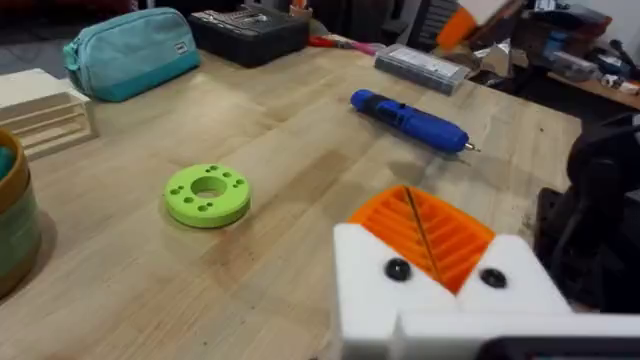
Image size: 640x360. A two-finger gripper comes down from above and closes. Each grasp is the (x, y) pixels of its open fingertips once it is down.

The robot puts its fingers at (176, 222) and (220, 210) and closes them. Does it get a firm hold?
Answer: No

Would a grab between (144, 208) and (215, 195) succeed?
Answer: Yes

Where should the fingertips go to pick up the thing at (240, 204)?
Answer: [[154, 221], [210, 196]]

